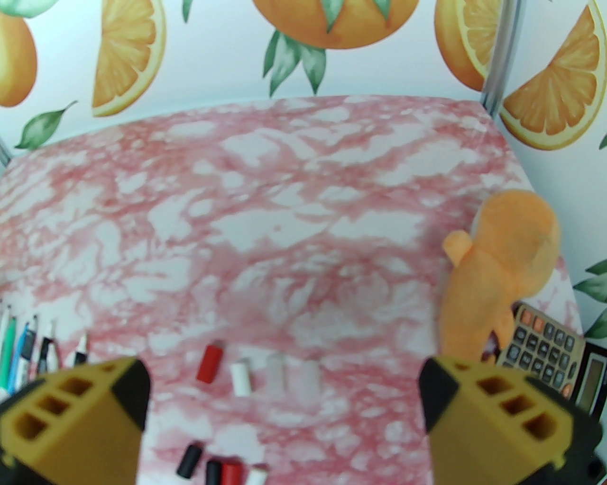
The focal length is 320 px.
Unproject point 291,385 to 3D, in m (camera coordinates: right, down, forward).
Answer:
(0.006, 0.143, 0.262)

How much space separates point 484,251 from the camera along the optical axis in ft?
0.804

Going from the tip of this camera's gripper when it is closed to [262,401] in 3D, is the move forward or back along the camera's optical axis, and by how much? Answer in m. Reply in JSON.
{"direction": "forward", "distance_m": 0.165}

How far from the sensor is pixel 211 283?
1.077 ft

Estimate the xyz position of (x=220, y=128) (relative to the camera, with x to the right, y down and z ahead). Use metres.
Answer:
(-0.101, -0.159, 0.478)

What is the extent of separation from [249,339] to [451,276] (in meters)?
0.202

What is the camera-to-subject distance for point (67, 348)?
11.42 inches

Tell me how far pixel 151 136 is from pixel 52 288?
0.300 m

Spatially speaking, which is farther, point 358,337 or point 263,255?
point 263,255

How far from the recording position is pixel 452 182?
373 millimetres

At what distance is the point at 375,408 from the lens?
240mm

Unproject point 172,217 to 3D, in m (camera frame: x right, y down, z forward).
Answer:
(-0.141, -0.014, 0.384)

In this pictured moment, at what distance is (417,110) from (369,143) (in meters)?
0.133

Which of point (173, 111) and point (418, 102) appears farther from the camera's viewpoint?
point (173, 111)

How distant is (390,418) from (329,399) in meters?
0.060

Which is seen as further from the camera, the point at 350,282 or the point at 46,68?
the point at 46,68

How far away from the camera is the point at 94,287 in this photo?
0.336m

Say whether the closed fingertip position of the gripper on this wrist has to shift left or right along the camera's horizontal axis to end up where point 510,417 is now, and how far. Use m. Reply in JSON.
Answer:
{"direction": "right", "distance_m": 0.048}

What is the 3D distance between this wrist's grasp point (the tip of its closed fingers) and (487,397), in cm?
5.9

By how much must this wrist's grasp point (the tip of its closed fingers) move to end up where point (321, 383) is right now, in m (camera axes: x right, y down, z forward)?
(0.031, 0.091, 0.170)

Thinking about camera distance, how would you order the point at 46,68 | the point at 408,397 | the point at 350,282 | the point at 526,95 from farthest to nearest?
the point at 46,68 > the point at 526,95 > the point at 350,282 > the point at 408,397

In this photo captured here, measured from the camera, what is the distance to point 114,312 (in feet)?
1.035

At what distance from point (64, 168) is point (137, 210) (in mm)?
254

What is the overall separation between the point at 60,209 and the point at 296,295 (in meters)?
0.414

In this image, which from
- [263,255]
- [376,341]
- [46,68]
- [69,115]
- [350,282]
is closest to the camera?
[376,341]

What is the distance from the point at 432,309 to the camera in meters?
0.286

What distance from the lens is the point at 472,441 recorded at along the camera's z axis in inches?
2.12
